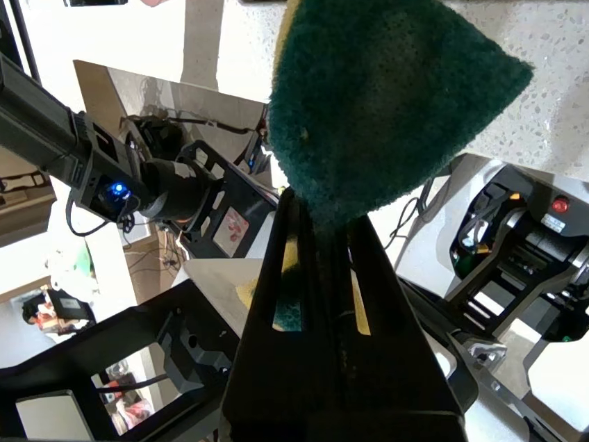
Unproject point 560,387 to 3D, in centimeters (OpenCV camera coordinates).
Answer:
(59.1, 37.0, 101.8)

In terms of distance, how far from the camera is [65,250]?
1.561 m

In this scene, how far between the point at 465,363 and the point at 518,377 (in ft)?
2.635

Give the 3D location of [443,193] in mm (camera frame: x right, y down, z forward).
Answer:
(360, -68, 1106)

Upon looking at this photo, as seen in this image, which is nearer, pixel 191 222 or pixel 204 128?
pixel 191 222

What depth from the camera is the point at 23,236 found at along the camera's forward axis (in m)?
3.140

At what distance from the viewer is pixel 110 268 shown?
1.473 m

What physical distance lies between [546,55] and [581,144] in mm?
56

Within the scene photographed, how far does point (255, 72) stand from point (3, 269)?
130.82 inches

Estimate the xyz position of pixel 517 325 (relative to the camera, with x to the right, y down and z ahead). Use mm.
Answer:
(546, 257, 1122)

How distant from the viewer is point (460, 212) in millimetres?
1081

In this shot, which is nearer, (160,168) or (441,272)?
(160,168)

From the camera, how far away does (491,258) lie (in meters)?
1.000

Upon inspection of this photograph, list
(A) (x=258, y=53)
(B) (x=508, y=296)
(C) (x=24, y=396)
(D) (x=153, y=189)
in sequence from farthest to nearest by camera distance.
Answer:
(B) (x=508, y=296) > (D) (x=153, y=189) > (A) (x=258, y=53) > (C) (x=24, y=396)

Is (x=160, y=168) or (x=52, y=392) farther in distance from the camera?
(x=160, y=168)

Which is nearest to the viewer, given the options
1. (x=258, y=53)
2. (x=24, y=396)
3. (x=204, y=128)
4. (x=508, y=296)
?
(x=24, y=396)

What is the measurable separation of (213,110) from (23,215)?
6.012 feet

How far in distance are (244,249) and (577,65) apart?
447 mm

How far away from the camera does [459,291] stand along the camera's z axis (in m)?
0.955

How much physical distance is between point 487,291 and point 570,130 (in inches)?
31.21

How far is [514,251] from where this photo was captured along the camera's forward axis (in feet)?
3.293

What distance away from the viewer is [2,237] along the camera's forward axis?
3057 millimetres

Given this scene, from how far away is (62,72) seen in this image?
1.130 m
